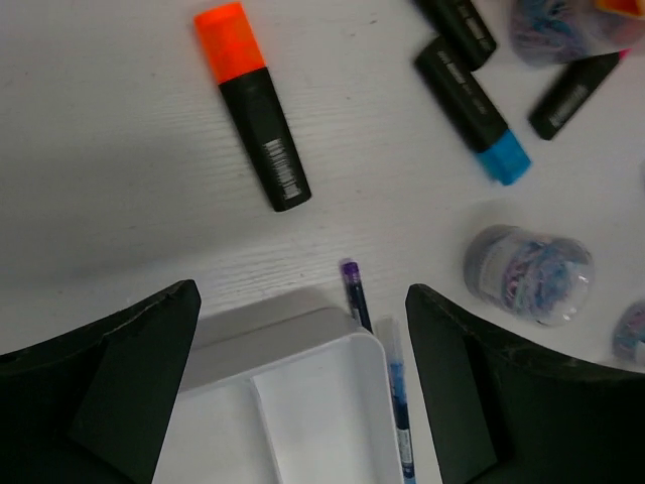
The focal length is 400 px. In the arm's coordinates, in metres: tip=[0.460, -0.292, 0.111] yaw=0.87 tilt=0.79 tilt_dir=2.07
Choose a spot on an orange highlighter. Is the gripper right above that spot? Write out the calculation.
Orange highlighter: pixel (225, 32)
Where the gripper would land: (255, 251)
Error right in the picture ~ -0.016 m
Error up in the picture ~ 0.112 m
Picture right, in the arm's axes = (cos(yaw), sin(yaw)) = (cos(0.87), sin(0.87)) = (0.645, 0.764)
Picture up, in the arm's axes = (-sin(yaw), cos(yaw)) = (-0.764, 0.645)
Move = error right * picture right + error up * picture up = -0.016 * (0.645, 0.764) + 0.112 * (-0.764, 0.645) = (-0.096, 0.060) m
New position = tip + move = (0.460, -0.292) + (-0.096, 0.060) = (0.364, -0.232) m
Length of the move = sqrt((-0.096)**2 + 0.060**2) = 0.113 m
Lined up (within 0.02 m)? 0.113 >= 0.02, so no
